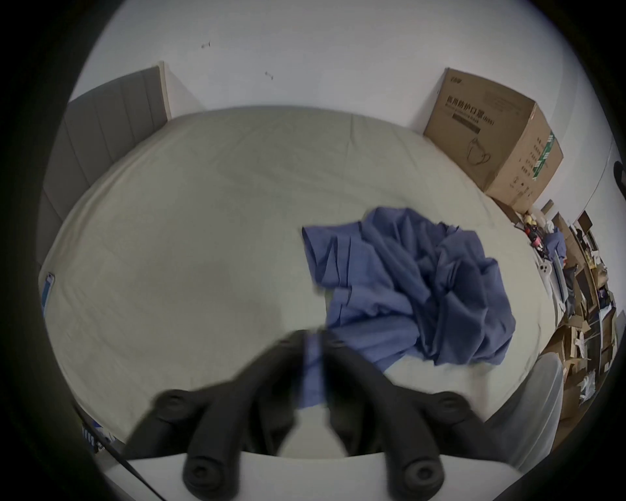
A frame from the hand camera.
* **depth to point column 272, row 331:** 7 in
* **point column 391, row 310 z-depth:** 7 in
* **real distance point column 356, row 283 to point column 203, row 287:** 7 in
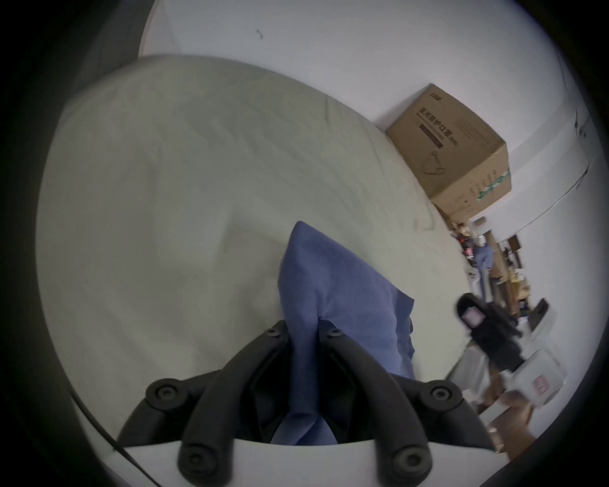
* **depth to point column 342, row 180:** 13 in
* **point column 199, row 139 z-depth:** 8 in
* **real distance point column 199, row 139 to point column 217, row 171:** 3 in
